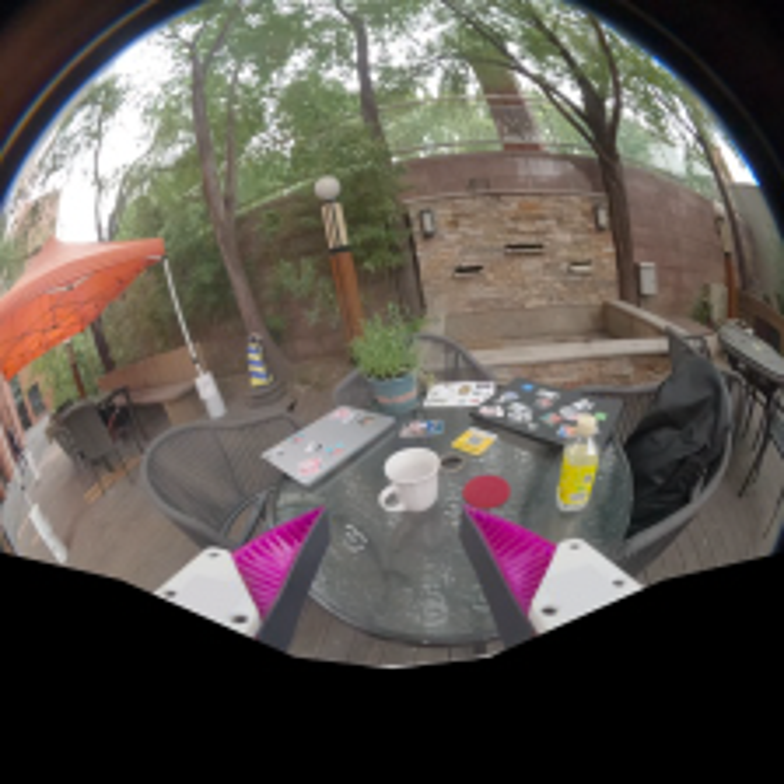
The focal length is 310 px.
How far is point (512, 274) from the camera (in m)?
3.183
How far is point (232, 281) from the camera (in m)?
2.901
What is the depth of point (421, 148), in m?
2.661
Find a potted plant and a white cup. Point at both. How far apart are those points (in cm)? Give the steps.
Potted plant: pixel (386, 351), depth ~ 83.4 cm
White cup: pixel (411, 491), depth ~ 48.7 cm
Offset in the image plane ~ 27.7 cm
Depth offset = 83.4 - 48.7 = 34.7 cm
Total distance = sqrt(offset in the image plane**2 + depth offset**2) = sqrt(27.7**2 + 34.7**2) = 44.4 cm
